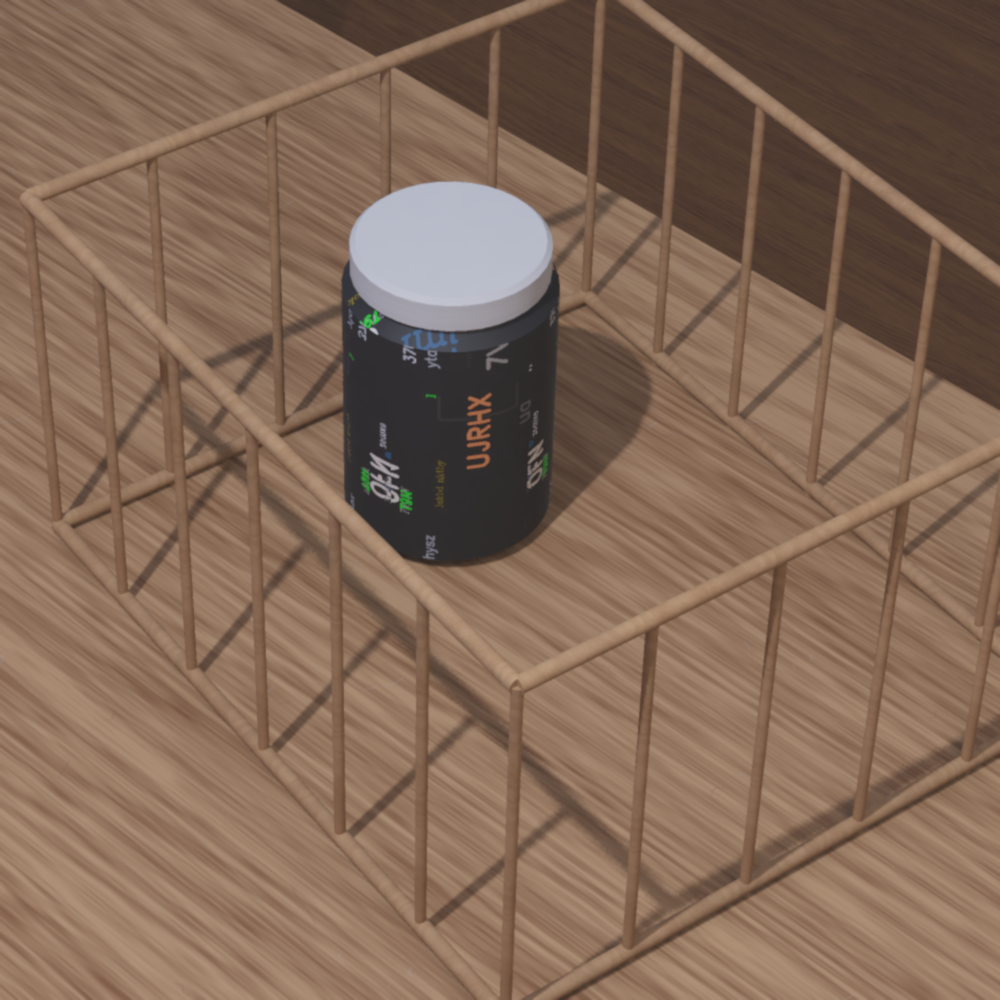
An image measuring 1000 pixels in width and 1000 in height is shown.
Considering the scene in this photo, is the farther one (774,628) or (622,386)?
(622,386)

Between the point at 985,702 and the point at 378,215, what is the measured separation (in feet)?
0.912

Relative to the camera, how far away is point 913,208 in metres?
1.080

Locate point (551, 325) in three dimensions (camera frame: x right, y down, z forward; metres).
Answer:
(0.018, -0.062, 1.121)

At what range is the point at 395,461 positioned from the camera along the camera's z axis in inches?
44.81

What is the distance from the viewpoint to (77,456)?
1.212 meters

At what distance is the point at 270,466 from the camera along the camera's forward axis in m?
1.210

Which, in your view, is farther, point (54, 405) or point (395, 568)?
point (54, 405)

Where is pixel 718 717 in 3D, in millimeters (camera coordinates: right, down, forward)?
(77, 77, 1115)

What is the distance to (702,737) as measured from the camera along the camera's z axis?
1.107 metres

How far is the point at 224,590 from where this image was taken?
1.158m

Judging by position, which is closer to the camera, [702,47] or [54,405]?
[702,47]

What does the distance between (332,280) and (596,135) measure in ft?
0.444

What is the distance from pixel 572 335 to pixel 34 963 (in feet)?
1.239

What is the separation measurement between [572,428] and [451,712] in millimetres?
163

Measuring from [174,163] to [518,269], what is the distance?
302mm

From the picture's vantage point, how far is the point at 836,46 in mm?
3057

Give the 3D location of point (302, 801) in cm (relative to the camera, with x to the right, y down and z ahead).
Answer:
(-6.7, 10.3, 107.3)

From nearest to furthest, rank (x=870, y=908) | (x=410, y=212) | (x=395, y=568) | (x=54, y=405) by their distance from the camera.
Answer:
(x=395, y=568) → (x=870, y=908) → (x=410, y=212) → (x=54, y=405)

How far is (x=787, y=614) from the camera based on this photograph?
3.790ft

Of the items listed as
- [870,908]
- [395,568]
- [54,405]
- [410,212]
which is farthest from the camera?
[54,405]

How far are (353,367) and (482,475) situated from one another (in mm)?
61

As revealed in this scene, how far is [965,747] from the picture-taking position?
1088 millimetres
